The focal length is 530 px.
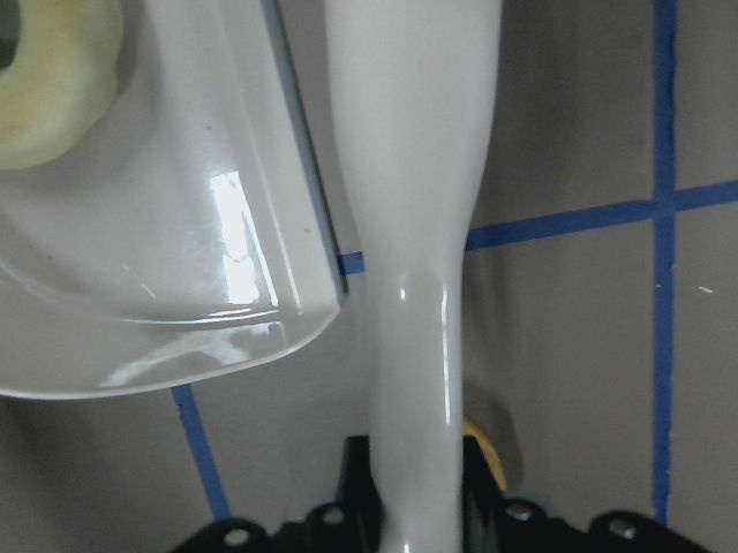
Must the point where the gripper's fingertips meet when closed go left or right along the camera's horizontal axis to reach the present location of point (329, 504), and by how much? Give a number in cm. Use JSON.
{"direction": "left", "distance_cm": 2.1}

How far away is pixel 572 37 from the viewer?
0.217 m

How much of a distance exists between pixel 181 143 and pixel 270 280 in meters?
0.069

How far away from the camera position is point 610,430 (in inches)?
10.90

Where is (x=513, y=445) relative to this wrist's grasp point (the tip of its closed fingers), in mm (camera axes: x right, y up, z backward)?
(61, -30, -119)

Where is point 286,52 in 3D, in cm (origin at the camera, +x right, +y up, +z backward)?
(-3.6, 8.9, -21.4)

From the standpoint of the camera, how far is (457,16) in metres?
0.112

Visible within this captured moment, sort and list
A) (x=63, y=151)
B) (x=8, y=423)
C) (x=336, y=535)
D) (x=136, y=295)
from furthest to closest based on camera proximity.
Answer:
(x=8, y=423)
(x=136, y=295)
(x=63, y=151)
(x=336, y=535)

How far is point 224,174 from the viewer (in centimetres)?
22.5

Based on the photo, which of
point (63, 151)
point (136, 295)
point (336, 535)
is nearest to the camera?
point (336, 535)

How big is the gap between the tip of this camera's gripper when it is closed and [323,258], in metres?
0.111

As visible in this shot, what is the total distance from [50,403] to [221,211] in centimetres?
13.6

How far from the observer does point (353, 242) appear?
0.241 m

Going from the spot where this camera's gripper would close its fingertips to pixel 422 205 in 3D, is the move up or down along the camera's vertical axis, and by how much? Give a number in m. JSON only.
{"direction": "up", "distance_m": 0.075}

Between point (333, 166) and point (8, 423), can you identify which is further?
point (8, 423)

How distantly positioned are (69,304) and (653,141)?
0.889 feet

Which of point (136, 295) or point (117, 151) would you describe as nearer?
point (117, 151)

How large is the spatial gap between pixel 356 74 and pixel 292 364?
6.79 inches

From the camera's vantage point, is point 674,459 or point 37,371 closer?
point 37,371

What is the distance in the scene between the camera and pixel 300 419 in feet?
0.885

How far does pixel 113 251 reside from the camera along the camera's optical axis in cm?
23.7

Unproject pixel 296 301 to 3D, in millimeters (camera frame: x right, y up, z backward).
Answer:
(-37, -13, -247)

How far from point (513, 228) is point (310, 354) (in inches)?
4.43

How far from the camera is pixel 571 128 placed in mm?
228

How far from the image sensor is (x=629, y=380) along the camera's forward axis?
0.268 meters

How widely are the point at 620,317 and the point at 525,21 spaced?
0.142 meters

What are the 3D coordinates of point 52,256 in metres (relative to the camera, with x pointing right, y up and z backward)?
(-0.145, 0.007, -0.238)
